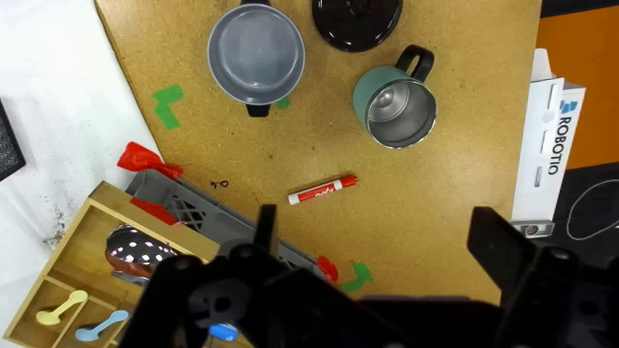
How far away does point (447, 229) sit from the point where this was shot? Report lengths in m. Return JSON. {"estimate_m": 0.666}
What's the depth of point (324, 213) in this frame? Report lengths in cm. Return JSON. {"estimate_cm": 63.8}
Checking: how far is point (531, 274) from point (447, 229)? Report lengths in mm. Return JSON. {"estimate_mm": 607}
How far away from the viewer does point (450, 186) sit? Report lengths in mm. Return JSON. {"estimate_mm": 623}
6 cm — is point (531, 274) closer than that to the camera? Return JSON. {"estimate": false}
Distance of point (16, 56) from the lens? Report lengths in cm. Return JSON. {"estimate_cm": 49.2}
